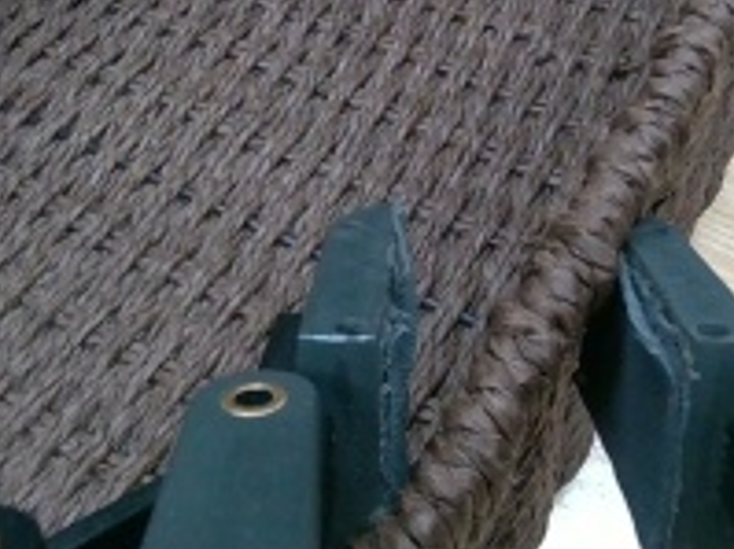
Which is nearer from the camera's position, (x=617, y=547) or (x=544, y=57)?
(x=617, y=547)

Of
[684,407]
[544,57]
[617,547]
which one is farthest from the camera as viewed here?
[544,57]

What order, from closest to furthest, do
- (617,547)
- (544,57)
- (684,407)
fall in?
(684,407)
(617,547)
(544,57)

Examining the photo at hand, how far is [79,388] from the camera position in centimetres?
20.4

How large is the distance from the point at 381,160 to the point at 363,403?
0.16 meters

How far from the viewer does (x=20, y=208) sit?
237 millimetres

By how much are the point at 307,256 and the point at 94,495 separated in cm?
7.5

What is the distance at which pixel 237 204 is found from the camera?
0.23m

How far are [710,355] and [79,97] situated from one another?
9.02 inches

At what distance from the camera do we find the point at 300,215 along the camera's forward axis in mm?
220

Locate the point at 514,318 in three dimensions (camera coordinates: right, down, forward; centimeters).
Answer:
(1.6, 0.5, 8.6)

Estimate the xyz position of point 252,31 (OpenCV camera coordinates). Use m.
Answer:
(-0.037, -0.079, 0.259)

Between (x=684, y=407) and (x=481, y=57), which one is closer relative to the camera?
(x=684, y=407)

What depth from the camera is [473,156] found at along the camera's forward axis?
222mm

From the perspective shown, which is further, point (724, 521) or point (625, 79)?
point (625, 79)

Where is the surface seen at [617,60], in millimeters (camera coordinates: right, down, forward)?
(75, -64, 231)

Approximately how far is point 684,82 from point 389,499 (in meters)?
0.07

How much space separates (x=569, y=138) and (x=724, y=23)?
0.11 meters

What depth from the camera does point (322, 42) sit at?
0.25 metres

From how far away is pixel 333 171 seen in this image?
226mm

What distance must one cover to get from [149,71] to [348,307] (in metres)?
0.20

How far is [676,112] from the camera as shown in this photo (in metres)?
0.10

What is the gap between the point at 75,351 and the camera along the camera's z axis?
0.687 feet
